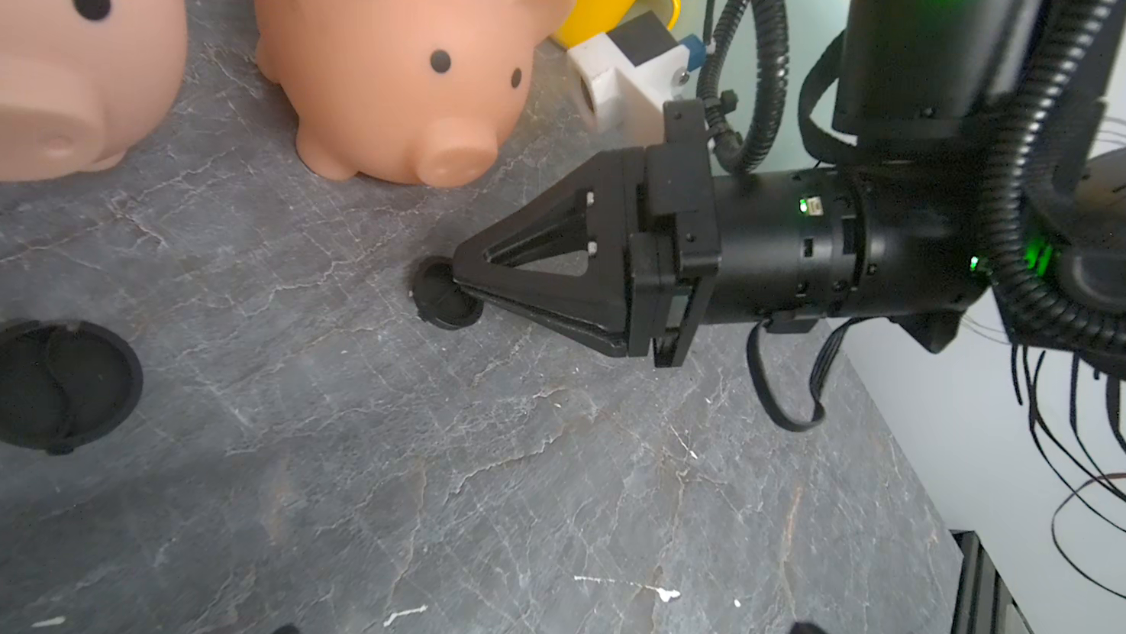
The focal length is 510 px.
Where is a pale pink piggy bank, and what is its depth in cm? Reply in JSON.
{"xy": [404, 24], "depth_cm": 17.4}
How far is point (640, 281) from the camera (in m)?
0.171
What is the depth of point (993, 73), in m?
0.154
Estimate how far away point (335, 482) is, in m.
0.180
